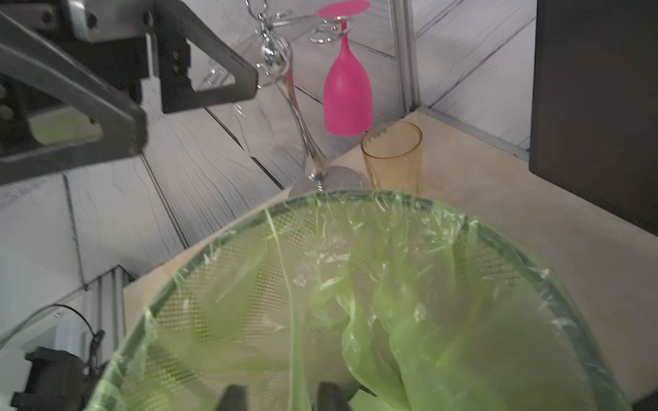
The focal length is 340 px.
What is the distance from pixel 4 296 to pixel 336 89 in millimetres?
651

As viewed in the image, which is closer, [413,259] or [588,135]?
[413,259]

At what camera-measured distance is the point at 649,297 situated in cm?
40.8

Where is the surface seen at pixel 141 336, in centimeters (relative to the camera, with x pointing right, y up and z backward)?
(-11.5, -7.5, -20.1)

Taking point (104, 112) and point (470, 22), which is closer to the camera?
point (104, 112)

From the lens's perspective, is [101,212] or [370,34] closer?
[101,212]

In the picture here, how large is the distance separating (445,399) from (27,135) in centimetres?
25.0

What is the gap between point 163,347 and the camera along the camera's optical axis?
213mm

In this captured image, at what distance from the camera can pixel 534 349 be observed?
16.4 centimetres

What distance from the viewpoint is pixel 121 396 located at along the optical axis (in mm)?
182

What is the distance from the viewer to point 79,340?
1.638 ft

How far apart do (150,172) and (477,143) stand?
572 millimetres

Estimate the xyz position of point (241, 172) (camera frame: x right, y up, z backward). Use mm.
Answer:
(-176, 61, -663)

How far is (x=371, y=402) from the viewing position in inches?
13.26

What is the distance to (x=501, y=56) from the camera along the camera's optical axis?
56.3cm

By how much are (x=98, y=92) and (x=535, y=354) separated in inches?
8.00

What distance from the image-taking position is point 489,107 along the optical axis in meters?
0.626

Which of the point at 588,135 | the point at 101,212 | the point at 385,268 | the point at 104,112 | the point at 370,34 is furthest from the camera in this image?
the point at 370,34

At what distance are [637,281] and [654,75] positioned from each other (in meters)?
0.266

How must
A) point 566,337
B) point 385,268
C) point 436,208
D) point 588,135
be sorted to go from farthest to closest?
point 588,135 > point 385,268 > point 436,208 > point 566,337

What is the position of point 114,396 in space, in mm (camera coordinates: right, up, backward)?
(-118, -97, -178)

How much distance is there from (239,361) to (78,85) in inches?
8.85

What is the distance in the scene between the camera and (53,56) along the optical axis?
10.9 cm
